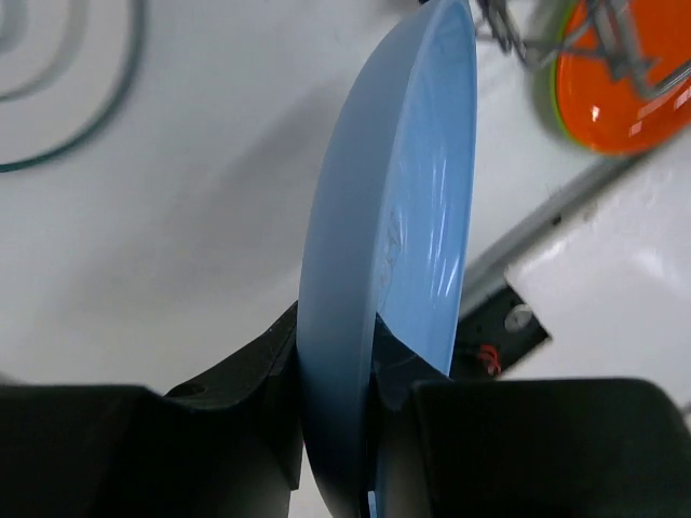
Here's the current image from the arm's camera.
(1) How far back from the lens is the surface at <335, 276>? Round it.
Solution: 8 centimetres
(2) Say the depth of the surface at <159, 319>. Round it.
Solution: 33 centimetres
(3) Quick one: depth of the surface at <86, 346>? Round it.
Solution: 32 centimetres
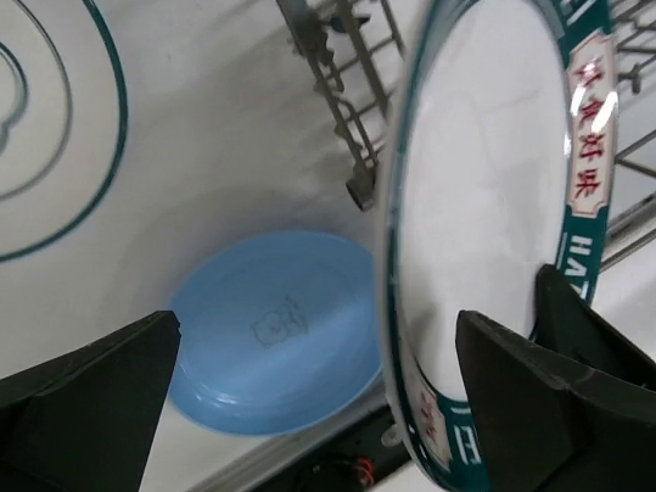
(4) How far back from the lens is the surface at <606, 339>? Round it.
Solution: 23 centimetres
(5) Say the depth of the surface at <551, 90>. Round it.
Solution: 20 centimetres
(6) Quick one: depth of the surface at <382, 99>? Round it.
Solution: 34 centimetres
